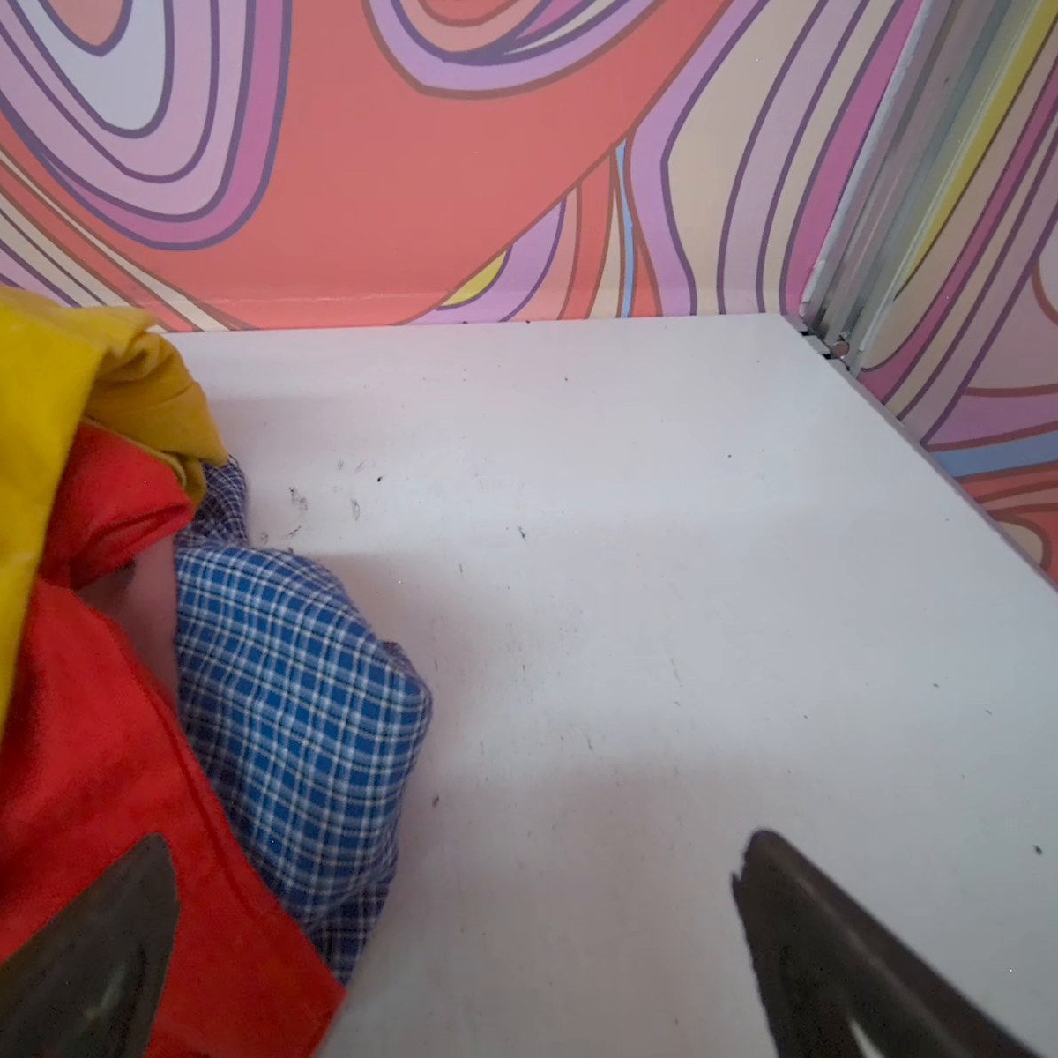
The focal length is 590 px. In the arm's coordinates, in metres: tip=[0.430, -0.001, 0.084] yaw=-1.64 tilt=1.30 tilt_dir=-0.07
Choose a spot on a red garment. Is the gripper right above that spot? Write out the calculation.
Red garment: at (97, 773)
Where the gripper would land: (444, 988)
Gap right in the picture ≈ -0.065 m
Gap up in the picture ≈ 0.019 m
Picture right, in the arm's axes = (cos(yaw), sin(yaw)) = (cos(-1.64), sin(-1.64)) = (-0.069, -0.998)
Picture up, in the arm's axes = (-sin(yaw), cos(yaw)) = (0.998, -0.069)
Move = gap right × picture right + gap up × picture up = -0.065 × (-0.069, -0.998) + 0.019 × (0.998, -0.069) = (0.023, 0.064) m
Target = tip + move = (0.430, -0.001) + (0.023, 0.064) = (0.453, 0.063) m
Length of the move = √(0.023² + 0.064²) = 0.068 m
Lined up (within 0.02 m)? 0.068 ≥ 0.02, so no
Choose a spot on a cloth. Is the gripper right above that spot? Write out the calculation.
Cloth: at (302, 699)
Where the gripper would land: (444, 988)
Gap right in the picture ≈ -0.032 m
Gap up in the picture ≈ 0.040 m
Picture right, in the arm's axes = (cos(yaw), sin(yaw)) = (cos(-1.64), sin(-1.64)) = (-0.069, -0.998)
Picture up, in the arm's axes = (-sin(yaw), cos(yaw)) = (0.998, -0.069)
Move = gap right × picture right + gap up × picture up = -0.032 × (-0.069, -0.998) + 0.040 × (0.998, -0.069) = (0.042, 0.029) m
Target = tip + move = (0.430, -0.001) + (0.042, 0.029) = (0.472, 0.028) m
Length of the move = √(0.042² + 0.029²) = 0.051 m
Lined up (within 0.02 m)? 0.051 ≥ 0.02, so no
